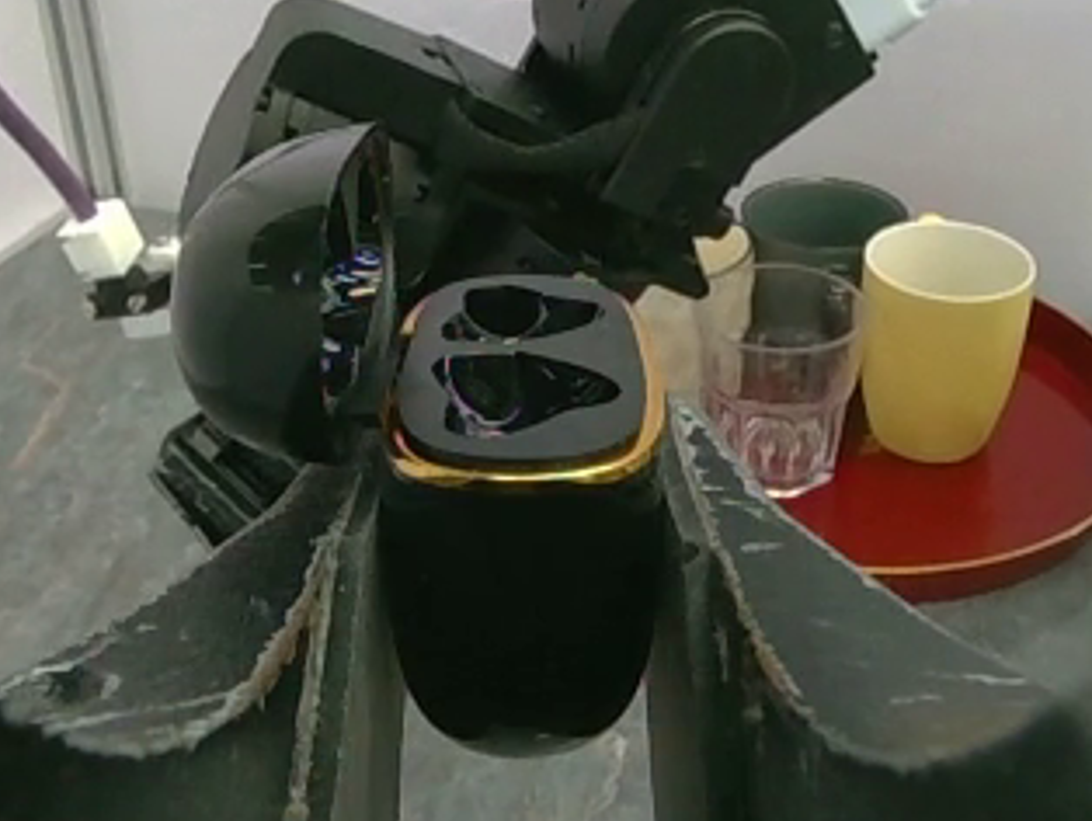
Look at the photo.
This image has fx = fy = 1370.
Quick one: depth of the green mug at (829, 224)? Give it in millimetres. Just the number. 755
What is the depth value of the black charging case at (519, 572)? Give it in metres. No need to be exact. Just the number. 0.12
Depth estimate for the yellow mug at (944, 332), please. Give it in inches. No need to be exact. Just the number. 25
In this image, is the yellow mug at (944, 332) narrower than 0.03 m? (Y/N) N
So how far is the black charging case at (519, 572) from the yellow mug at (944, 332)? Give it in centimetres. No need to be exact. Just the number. 55
